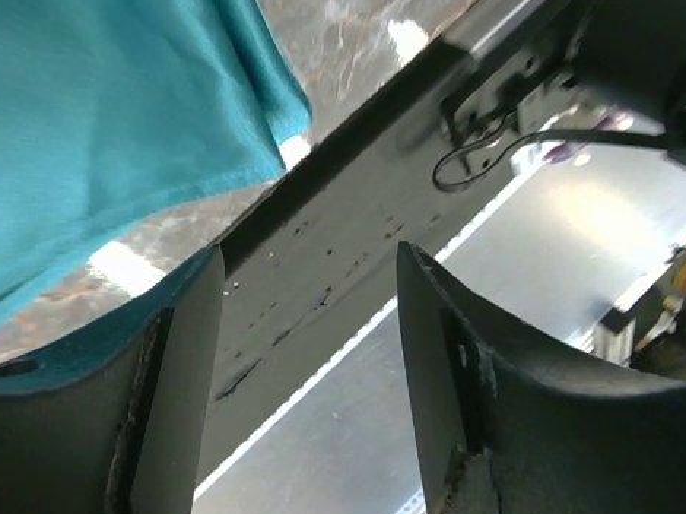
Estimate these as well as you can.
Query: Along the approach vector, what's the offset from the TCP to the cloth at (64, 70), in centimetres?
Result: 4.8cm
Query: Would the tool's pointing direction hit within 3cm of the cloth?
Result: no
